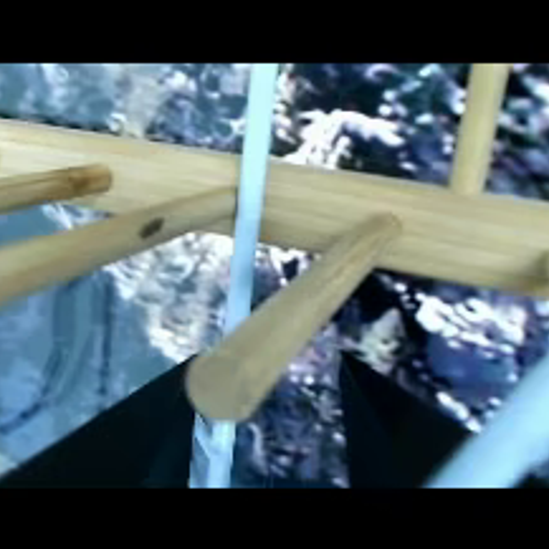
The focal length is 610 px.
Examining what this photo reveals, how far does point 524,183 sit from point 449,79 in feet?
0.095

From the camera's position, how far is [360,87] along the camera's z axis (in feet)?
0.480

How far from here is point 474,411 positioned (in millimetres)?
154

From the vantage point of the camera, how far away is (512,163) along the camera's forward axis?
13.8 centimetres

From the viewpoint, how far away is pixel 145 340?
0.185 meters

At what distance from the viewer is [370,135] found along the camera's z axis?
5.81 inches

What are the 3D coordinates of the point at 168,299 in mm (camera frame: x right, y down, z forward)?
(-31, 7, 179)

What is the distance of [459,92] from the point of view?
13.9cm

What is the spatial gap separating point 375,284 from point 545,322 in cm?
4.0

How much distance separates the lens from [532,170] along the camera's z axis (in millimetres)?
137

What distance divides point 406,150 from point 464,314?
42mm

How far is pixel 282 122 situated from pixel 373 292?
0.049m

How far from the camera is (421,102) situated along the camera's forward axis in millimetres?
142

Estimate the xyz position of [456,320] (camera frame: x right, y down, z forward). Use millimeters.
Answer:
(45, 11, 150)

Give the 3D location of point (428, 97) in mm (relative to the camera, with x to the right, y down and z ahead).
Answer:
(35, -41, 142)

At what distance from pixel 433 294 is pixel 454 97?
47 millimetres

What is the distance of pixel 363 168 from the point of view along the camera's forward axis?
150mm
